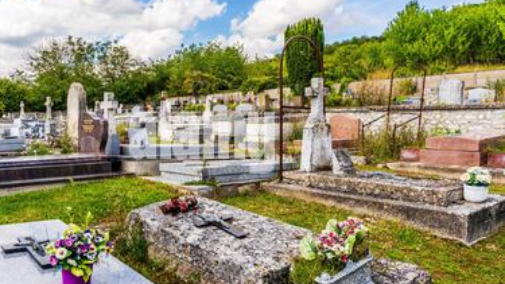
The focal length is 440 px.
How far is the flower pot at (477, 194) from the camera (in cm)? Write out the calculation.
Endpoints: (463, 193), (488, 193)
Actual size: about 34.2 cm
Apparent size = 488 - 463 = 25 px
Depth = focal length * actual size / apparent size = 440 * 34.2 / 25 = 601.9 cm
